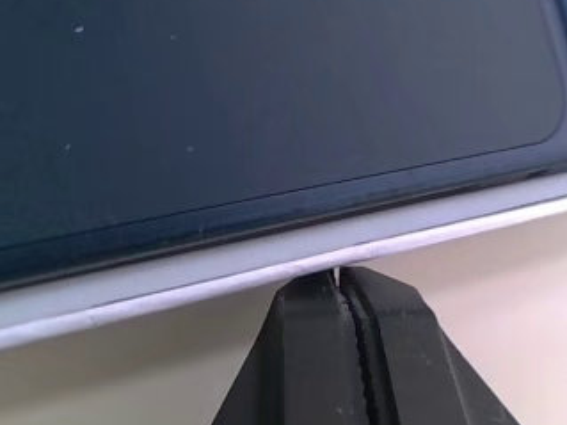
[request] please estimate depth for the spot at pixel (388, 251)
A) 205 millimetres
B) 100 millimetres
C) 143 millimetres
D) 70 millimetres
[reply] B)
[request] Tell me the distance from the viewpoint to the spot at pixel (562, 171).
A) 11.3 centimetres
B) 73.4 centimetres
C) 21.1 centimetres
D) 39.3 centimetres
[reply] A)
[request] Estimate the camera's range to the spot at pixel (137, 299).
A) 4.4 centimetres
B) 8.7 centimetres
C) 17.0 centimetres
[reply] B)
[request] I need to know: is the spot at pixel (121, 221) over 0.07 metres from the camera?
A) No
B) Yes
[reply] B)
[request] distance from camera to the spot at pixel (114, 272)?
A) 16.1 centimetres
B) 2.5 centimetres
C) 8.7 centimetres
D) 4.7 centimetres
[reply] C)
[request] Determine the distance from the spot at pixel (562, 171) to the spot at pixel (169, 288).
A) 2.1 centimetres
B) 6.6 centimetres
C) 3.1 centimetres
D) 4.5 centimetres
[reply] B)
